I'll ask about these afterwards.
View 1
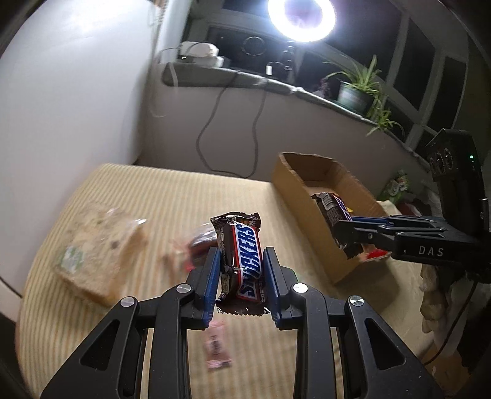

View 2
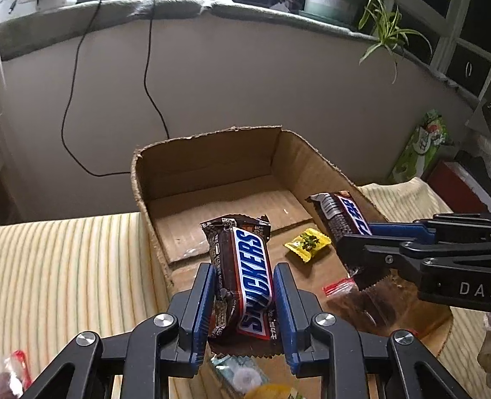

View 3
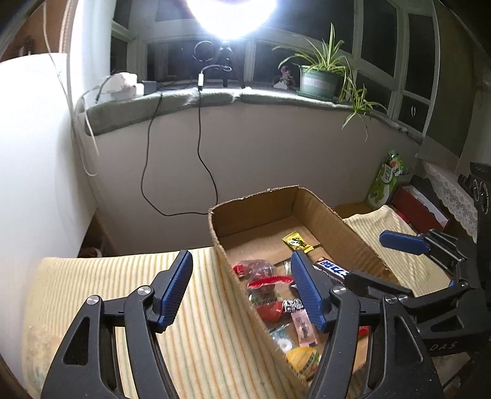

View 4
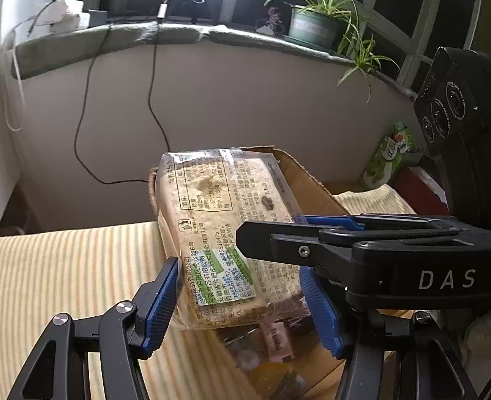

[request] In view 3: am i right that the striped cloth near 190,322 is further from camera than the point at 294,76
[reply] No
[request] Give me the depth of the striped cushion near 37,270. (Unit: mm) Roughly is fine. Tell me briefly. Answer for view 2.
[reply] It's 167 millimetres away.
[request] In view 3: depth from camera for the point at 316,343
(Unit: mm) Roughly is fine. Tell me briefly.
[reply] Close to 161 millimetres.
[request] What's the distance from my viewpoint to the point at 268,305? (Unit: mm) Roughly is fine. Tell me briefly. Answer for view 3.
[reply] Close to 188 millimetres.
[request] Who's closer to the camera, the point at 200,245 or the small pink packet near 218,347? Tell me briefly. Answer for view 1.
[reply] The small pink packet near 218,347 is closer to the camera.
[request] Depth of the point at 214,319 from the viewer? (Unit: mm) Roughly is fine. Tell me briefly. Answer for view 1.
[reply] 161 millimetres, roughly.
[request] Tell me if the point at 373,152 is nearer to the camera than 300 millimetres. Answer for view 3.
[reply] No
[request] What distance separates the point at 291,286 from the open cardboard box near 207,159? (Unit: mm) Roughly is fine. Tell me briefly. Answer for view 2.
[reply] Looks like 184 millimetres.
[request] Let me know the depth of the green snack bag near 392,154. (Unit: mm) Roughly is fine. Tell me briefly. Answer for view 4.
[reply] Roughly 731 millimetres.
